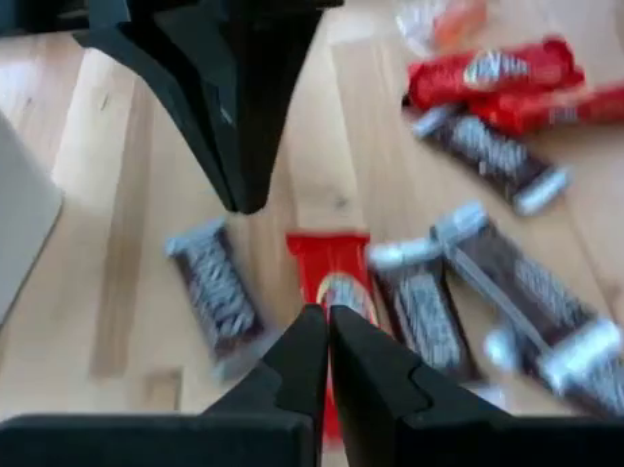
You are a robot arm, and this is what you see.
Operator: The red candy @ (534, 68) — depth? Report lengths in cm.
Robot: Depth: 22 centimeters.
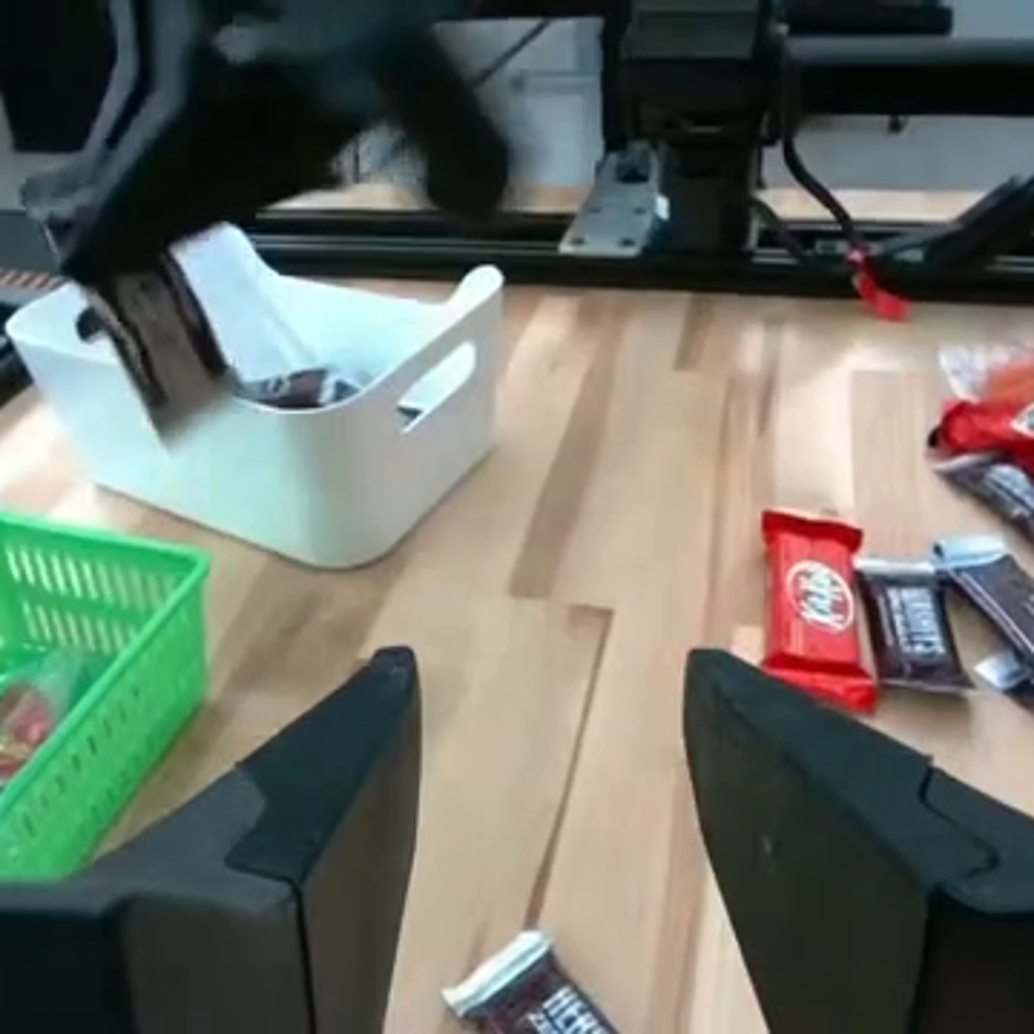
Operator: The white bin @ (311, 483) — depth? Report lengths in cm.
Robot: Depth: 35 centimeters.
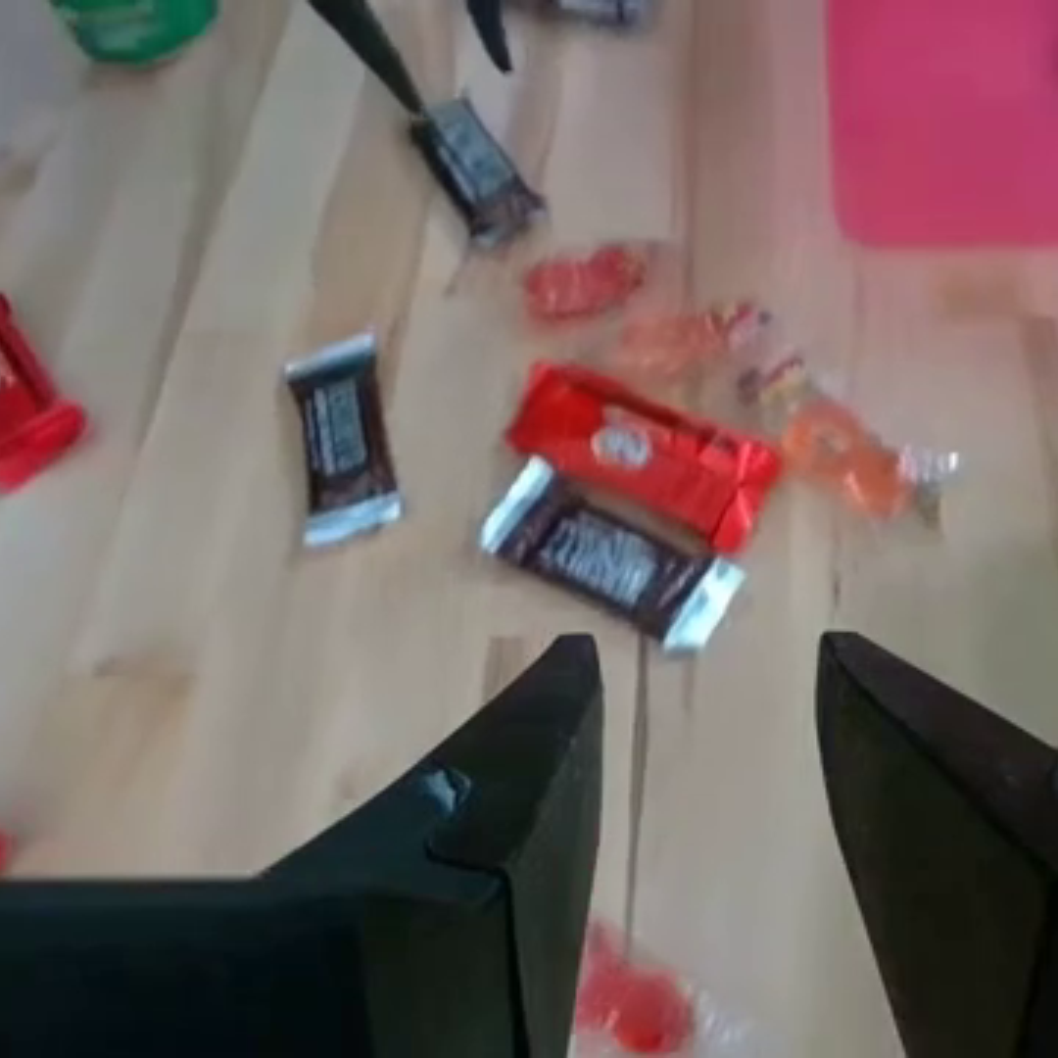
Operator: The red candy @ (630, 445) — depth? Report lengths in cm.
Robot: Depth: 29 centimeters.
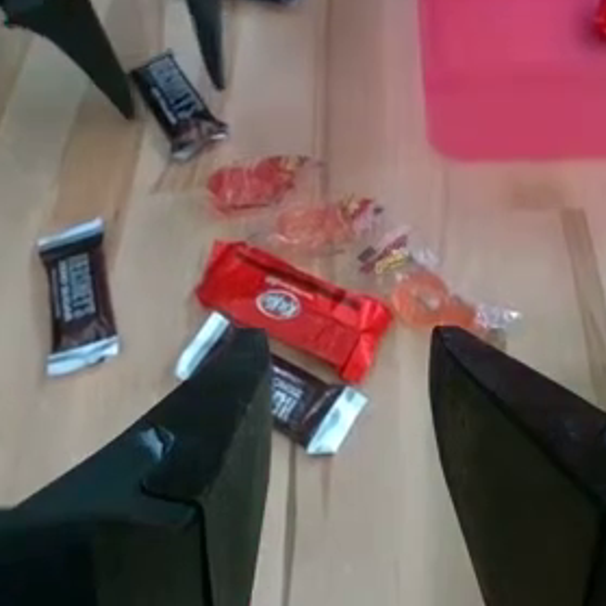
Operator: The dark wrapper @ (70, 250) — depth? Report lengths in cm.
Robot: Depth: 34 centimeters.
